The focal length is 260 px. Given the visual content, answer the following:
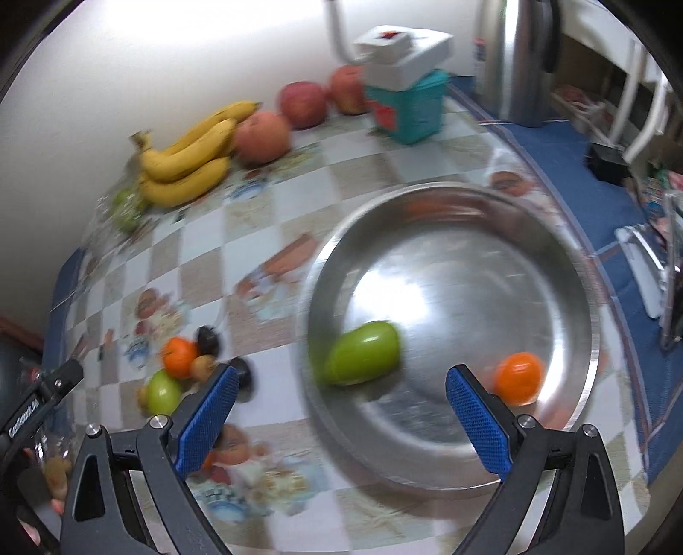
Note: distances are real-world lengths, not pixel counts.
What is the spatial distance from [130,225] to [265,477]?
421mm

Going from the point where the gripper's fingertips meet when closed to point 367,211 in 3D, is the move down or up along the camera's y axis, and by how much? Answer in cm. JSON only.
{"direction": "up", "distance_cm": 10.2}

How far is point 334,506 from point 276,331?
0.15 meters

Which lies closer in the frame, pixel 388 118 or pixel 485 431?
pixel 485 431

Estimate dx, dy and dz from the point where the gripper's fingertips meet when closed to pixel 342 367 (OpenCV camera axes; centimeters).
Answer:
(0.0, 1.1, 3.7)

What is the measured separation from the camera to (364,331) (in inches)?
6.64

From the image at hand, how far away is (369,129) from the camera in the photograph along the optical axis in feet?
0.96

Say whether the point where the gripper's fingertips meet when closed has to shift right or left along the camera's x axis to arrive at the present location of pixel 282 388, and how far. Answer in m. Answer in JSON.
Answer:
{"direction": "left", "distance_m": 0.047}

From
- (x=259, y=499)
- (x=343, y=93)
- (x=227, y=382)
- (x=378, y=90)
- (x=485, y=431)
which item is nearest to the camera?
(x=485, y=431)

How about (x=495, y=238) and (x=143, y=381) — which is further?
(x=143, y=381)

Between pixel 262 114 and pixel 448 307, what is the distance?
30.3 centimetres

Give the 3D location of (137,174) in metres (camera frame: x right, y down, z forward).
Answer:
(-0.391, -0.230, 0.355)

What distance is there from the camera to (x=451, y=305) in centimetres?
19.3

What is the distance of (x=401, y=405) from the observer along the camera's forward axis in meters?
0.17

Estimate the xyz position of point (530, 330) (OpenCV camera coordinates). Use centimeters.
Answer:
(15.2, 2.9, 16.8)

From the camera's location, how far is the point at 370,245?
0.21m

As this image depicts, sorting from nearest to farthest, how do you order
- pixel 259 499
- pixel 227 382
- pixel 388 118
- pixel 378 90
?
pixel 227 382, pixel 259 499, pixel 378 90, pixel 388 118

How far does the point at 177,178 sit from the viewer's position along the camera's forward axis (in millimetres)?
292

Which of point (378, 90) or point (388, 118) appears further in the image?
point (388, 118)

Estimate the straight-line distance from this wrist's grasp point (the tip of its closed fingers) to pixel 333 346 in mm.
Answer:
62

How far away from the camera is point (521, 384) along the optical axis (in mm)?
132

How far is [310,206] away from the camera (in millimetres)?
256

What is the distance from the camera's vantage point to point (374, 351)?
0.16m

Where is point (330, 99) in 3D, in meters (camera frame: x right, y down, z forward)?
(-0.013, -0.276, 0.298)

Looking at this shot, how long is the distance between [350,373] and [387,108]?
269 mm

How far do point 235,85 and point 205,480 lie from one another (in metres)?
0.52

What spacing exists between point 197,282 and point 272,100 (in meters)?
0.31
